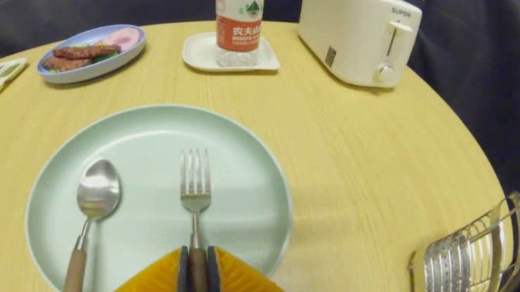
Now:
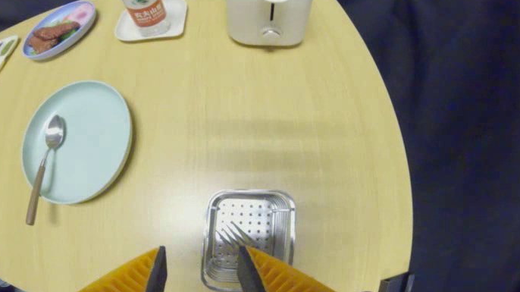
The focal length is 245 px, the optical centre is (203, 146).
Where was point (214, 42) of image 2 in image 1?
[317, 80]
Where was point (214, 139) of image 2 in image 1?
[378, 190]
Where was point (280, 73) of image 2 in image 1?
[394, 115]
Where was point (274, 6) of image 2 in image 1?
[393, 40]
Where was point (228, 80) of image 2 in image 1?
[357, 121]
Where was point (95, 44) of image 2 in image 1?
[153, 71]
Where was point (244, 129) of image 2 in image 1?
[398, 174]
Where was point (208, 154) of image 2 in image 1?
[380, 209]
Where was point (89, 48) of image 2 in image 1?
[144, 74]
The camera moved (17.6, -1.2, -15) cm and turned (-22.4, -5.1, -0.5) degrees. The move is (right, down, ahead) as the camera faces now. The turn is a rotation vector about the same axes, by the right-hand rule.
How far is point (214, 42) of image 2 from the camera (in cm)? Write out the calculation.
Match in image 1: (317, 80)
Lens distortion: too large to triangulate
Depth: about 38.8 cm
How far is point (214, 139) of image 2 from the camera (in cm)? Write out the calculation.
Match in image 1: (378, 190)
Lens distortion: too large to triangulate
Depth: about 33.2 cm
